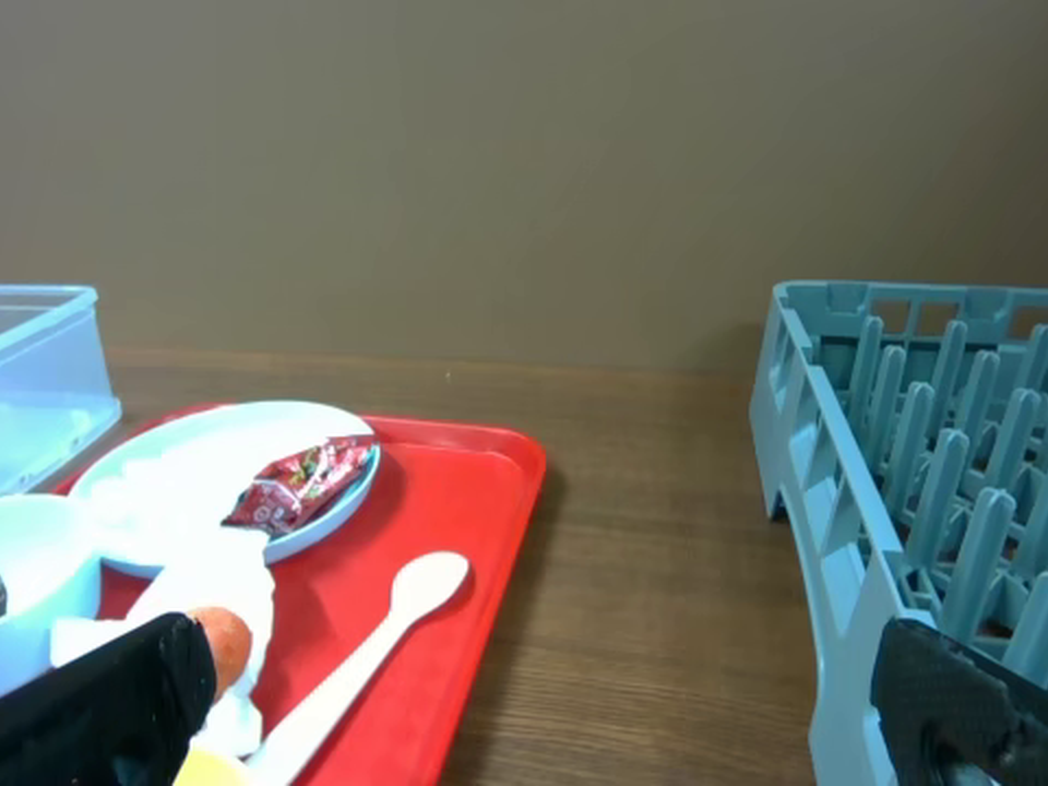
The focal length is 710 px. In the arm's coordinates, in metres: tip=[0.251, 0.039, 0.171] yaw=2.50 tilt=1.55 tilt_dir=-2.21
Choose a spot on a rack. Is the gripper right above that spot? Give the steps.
Rack: at (837, 518)
Where the gripper would land: below the image
Gap right in the image ≈ 0.122 m
Gap up in the image ≈ 0.173 m
Image right, in the arm's axes = (cos(yaw), sin(yaw)) = (cos(2.50), sin(2.50)) = (-0.801, 0.598)
Image up, in the arm's axes = (-sin(yaw), cos(yaw)) = (-0.598, -0.801)
Move = gap right × image right + gap up × image up = 0.122 × (-0.801, 0.598) + 0.173 × (-0.598, -0.801) = (-0.201, -0.066) m
Goal = tip + move = (0.251, 0.039) + (-0.201, -0.066) = (0.050, -0.027) m
Distance to move = √((-0.201)² + (-0.066)²) = 0.212 m
Lined up (within 0.02 m)? 0.212 ≥ 0.02, so no
